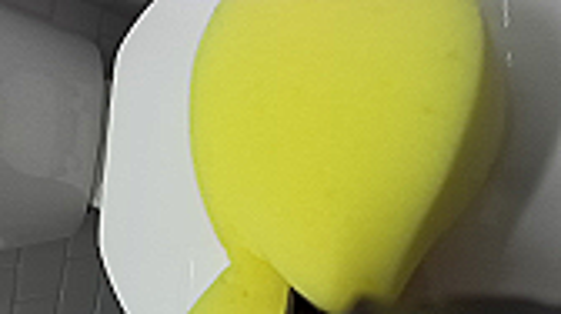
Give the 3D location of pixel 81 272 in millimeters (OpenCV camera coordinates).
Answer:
(-432, 255, 656)

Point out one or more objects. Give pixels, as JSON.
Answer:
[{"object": "white lid", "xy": [151, 208]}, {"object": "sponge", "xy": [335, 141]}]

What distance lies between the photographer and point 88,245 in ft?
2.132

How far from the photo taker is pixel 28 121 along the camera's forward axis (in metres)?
0.365

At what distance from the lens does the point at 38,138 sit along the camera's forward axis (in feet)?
1.233

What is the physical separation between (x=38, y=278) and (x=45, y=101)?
16.81 inches

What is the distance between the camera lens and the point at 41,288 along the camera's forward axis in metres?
0.605

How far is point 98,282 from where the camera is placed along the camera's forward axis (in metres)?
0.690

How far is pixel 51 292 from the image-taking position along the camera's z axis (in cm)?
62.1

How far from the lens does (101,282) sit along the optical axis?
69.6 centimetres

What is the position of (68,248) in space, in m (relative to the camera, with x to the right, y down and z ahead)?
(-0.438, 0.192, 0.622)

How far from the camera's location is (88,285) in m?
0.674
